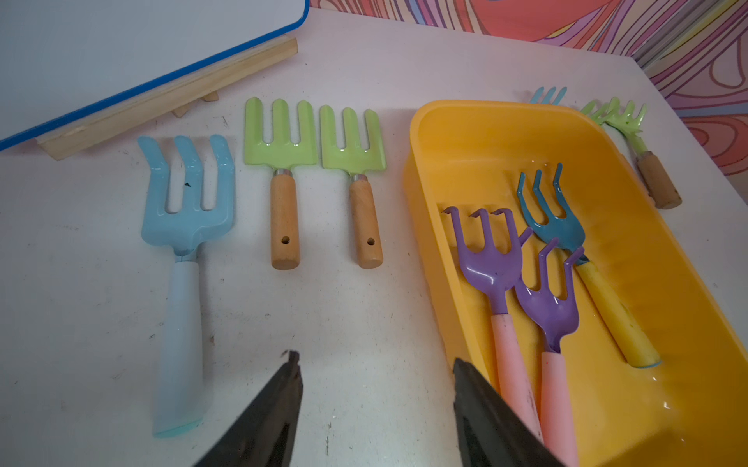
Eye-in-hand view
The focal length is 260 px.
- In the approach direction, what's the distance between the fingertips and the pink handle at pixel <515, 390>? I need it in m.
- 0.067m
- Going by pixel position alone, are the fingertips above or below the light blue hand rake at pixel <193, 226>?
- below
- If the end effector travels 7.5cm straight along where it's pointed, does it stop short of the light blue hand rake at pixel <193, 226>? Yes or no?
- yes
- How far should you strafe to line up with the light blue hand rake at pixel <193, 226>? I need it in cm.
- left 14.8cm
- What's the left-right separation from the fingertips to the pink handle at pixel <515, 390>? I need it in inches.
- right 4.4in
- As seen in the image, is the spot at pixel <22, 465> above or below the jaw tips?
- below
